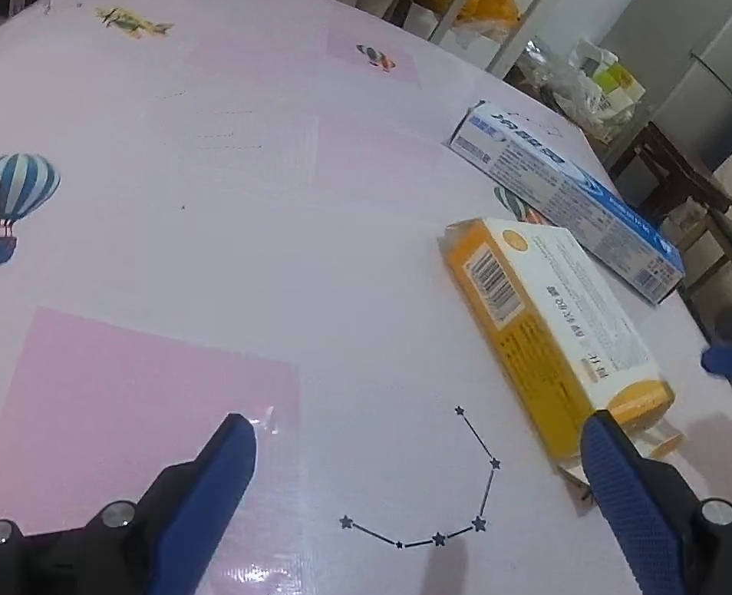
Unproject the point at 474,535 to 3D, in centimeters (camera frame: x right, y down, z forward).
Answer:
(3.6, 8.2, 14.5)

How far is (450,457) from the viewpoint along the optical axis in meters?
0.163

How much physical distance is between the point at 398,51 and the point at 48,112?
14.49 inches

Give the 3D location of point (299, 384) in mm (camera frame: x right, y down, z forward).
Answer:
(-23, 30, 159)

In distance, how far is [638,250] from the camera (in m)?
0.300

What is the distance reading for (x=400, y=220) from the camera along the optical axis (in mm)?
246

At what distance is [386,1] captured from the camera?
1166mm

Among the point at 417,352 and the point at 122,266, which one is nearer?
the point at 122,266

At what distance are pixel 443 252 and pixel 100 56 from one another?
24.7 centimetres

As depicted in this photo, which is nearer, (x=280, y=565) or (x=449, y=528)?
(x=280, y=565)

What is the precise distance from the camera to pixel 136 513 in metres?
0.074

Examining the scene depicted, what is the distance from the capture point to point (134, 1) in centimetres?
30.3

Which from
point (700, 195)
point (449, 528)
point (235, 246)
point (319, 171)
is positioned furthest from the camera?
point (700, 195)

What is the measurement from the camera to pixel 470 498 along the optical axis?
0.154 meters

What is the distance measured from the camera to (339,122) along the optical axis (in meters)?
0.292

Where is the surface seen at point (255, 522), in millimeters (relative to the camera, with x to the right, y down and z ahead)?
(-33, 64, 122)

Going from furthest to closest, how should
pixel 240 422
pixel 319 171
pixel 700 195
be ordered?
pixel 700 195, pixel 319 171, pixel 240 422

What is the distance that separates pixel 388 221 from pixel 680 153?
144.6cm

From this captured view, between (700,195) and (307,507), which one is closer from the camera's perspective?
(307,507)

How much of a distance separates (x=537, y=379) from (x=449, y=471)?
5.9cm

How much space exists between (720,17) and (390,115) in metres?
1.823

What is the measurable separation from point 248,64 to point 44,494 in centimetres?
29.4

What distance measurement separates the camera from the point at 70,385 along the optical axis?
12.2cm
